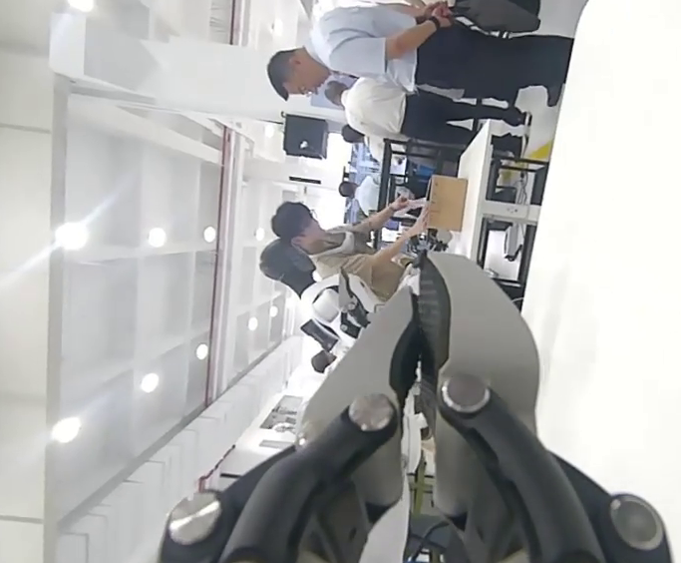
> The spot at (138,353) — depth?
13.7 feet
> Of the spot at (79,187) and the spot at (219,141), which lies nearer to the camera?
The spot at (79,187)
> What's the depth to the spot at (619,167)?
1.3 feet
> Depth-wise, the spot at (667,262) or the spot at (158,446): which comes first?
The spot at (667,262)
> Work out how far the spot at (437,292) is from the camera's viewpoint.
0.4 feet
